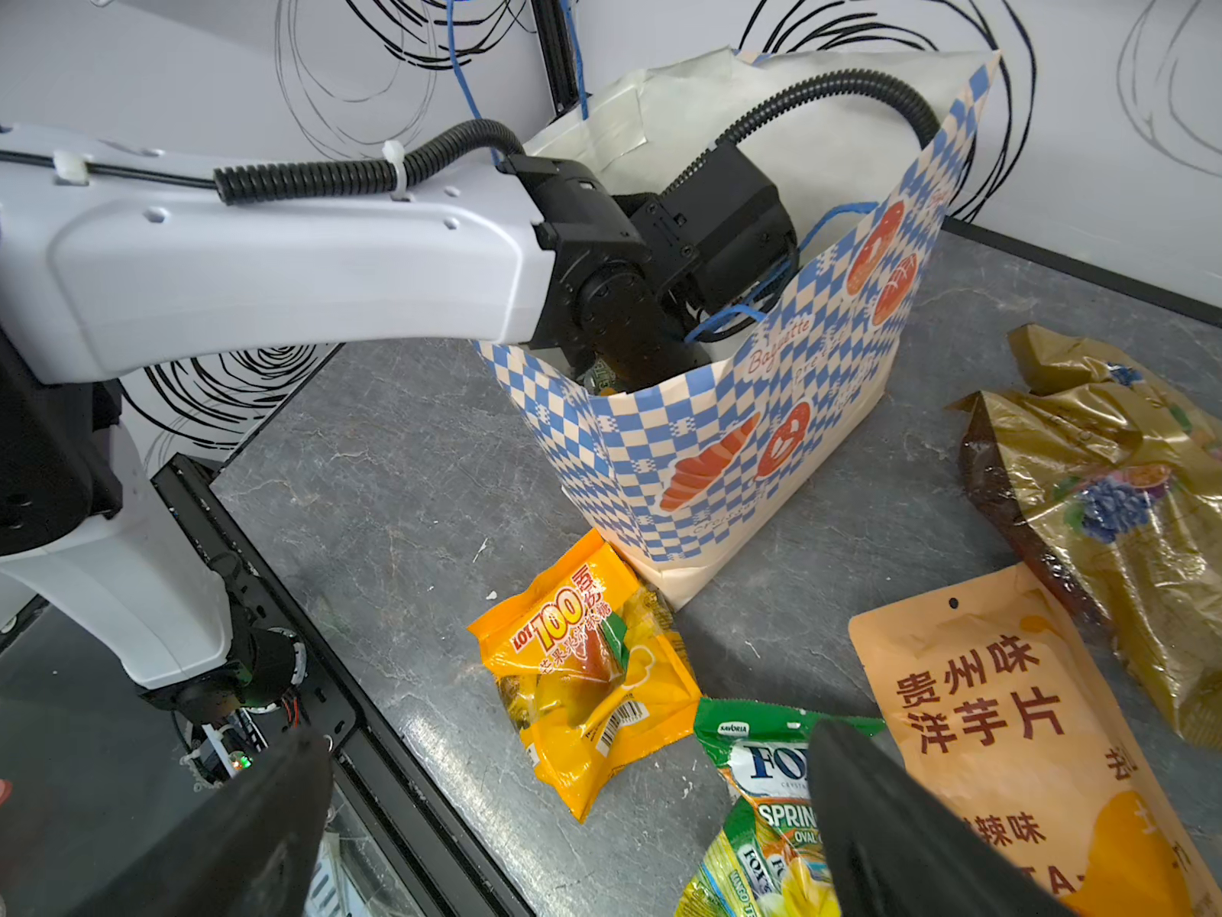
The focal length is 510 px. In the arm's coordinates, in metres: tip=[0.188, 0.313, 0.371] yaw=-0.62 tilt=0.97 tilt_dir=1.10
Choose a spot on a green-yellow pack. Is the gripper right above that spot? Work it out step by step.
Green-yellow pack: pixel (764, 792)
Spot straight below the gripper: (655, 743)
Gap right in the picture: about 0.068 m
Gap up in the picture: about -0.026 m
Picture right, in the arm's axes = (cos(yaw), sin(yaw)) = (cos(-0.62), sin(-0.62)) = (0.814, -0.581)
Picture up, in the arm's axes = (-sin(yaw), cos(yaw)) = (0.581, 0.814)
Move = gap right * picture right + gap up * picture up = 0.068 * (0.814, -0.581) + (-0.026) * (0.581, 0.814) = (0.040, -0.061) m
Target = tip + move = (0.188, 0.313) + (0.040, -0.061) = (0.228, 0.252) m
Length of the move = sqrt(0.040^2 + (-0.061)^2) = 0.073 m
Lined up (within 0.02 m)? 0.073 >= 0.02, so no
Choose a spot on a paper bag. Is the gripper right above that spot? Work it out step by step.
Paper bag: pixel (683, 445)
Spot straight below the gripper: (655, 743)
Gap right in the picture: about 0.035 m
Gap up in the picture: about 0.123 m
Picture right, in the arm's axes = (cos(yaw), sin(yaw)) = (cos(-0.62), sin(-0.62)) = (0.814, -0.581)
Picture up, in the arm's axes = (-sin(yaw), cos(yaw)) = (0.581, 0.814)
Move = gap right * picture right + gap up * picture up = 0.035 * (0.814, -0.581) + 0.123 * (0.581, 0.814) = (0.100, 0.080) m
Target = tip + move = (0.188, 0.313) + (0.100, 0.080) = (0.288, 0.393) m
Length of the move = sqrt(0.100^2 + 0.080^2) = 0.128 m
Lined up (within 0.02 m)? 0.128 >= 0.02, so no
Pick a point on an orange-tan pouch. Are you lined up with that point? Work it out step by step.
Orange-tan pouch: pixel (1000, 731)
Spot straight below the gripper: (655, 743)
Gap right in the picture: about 0.230 m
Gap up in the picture: about 0.005 m
Picture right, in the arm's axes = (cos(yaw), sin(yaw)) = (cos(-0.62), sin(-0.62)) = (0.814, -0.581)
Picture up, in the arm's axes = (-sin(yaw), cos(yaw)) = (0.581, 0.814)
Move = gap right * picture right + gap up * picture up = 0.230 * (0.814, -0.581) + 0.005 * (0.581, 0.814) = (0.190, -0.130) m
Target = tip + move = (0.188, 0.313) + (0.190, -0.130) = (0.378, 0.183) m
Length of the move = sqrt(0.190^2 + (-0.130)^2) = 0.230 m
Lined up (within 0.02 m)? 0.230 >= 0.02, so no
